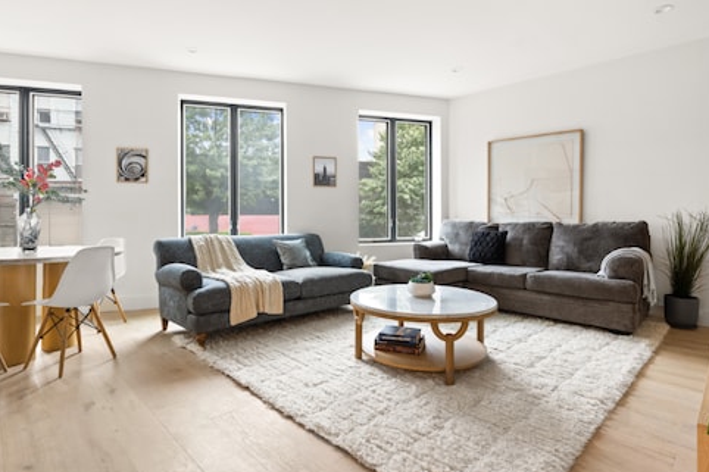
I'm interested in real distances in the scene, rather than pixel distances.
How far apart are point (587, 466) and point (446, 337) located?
97 cm

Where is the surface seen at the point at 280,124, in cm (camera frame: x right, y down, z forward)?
(-97, -146, 565)

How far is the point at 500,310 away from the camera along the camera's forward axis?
182 inches

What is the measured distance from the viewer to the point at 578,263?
4550 millimetres

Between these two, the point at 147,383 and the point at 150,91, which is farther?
the point at 150,91

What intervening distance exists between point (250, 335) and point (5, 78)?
3546mm

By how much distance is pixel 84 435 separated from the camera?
2.14 m

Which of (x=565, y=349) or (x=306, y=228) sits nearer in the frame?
(x=565, y=349)

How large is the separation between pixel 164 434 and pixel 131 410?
379 mm

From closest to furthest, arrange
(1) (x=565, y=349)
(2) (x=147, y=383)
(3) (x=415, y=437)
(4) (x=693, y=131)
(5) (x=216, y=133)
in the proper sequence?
(3) (x=415, y=437)
(2) (x=147, y=383)
(1) (x=565, y=349)
(4) (x=693, y=131)
(5) (x=216, y=133)

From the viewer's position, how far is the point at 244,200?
5492mm

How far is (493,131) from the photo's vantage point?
19.2 feet

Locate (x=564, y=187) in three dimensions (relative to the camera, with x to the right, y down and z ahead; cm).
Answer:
(245, -57, 513)

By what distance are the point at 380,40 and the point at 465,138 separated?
2.63 m

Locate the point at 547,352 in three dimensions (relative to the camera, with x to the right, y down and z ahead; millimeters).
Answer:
(1449, 867, 3338)

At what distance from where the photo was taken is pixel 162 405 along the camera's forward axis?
2.49m

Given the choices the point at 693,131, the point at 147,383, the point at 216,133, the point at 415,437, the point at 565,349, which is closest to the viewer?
the point at 415,437

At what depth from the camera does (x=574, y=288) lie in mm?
3999

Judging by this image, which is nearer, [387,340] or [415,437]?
[415,437]

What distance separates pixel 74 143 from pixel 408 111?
4.19 meters

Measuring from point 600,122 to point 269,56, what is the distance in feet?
12.0

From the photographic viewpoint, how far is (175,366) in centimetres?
309

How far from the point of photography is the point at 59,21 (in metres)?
3.46
